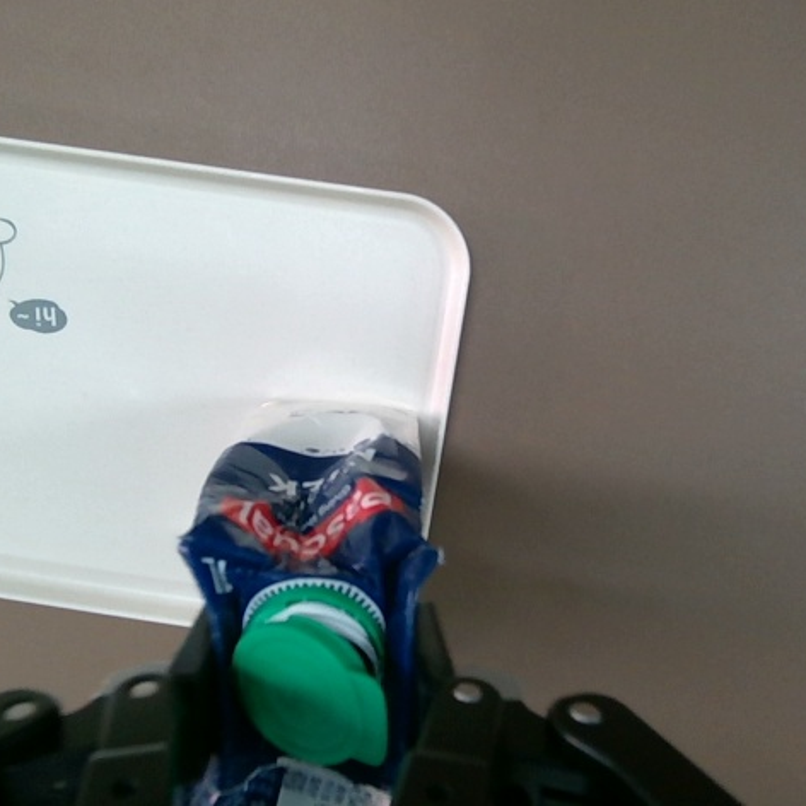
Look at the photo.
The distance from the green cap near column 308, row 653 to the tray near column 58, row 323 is 25.6 cm.
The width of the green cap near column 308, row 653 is 2.9 cm.
